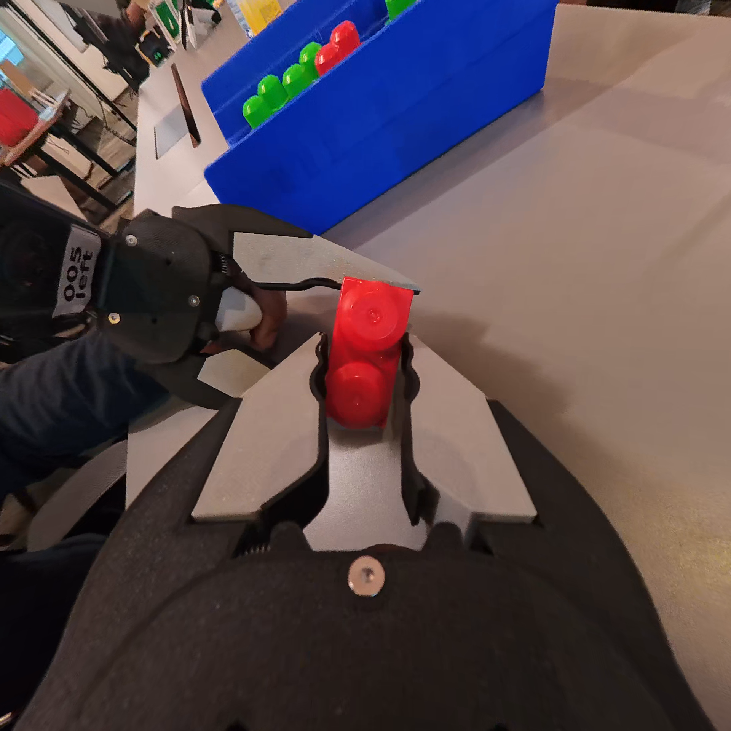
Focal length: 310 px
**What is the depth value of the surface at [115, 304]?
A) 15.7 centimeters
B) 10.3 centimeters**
A)

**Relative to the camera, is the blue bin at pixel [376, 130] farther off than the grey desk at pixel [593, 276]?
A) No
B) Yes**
B)

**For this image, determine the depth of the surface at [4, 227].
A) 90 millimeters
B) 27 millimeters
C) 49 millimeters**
A)

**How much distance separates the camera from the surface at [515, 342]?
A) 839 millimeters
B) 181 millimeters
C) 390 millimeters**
B)

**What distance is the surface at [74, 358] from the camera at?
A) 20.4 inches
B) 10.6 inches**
B)

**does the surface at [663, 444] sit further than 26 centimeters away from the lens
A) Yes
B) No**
B)

